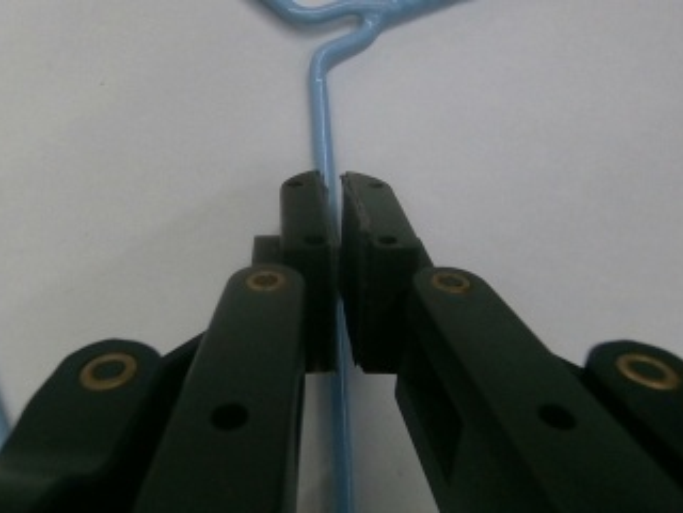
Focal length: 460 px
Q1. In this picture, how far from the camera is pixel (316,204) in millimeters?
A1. 92

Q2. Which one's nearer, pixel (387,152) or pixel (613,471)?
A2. pixel (613,471)

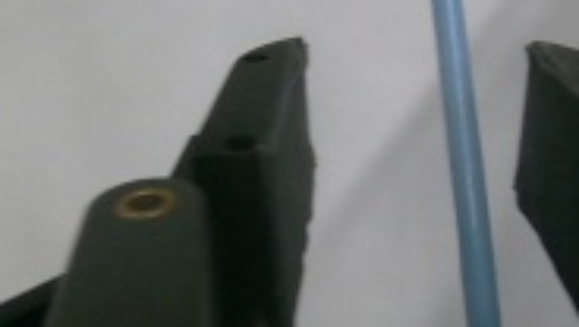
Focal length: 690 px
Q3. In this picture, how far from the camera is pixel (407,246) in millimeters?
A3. 171

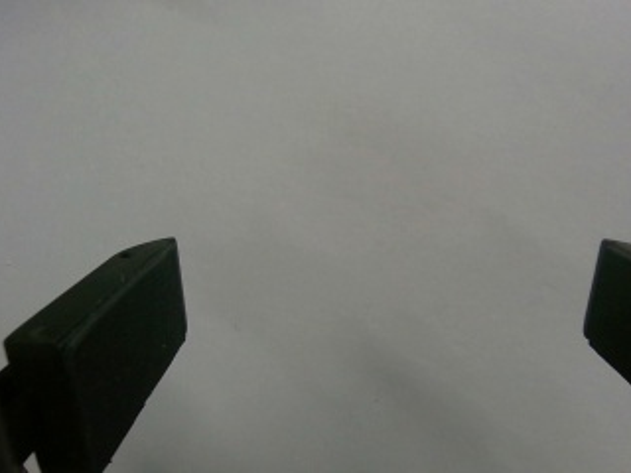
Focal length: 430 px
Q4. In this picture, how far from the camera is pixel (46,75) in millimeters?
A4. 238

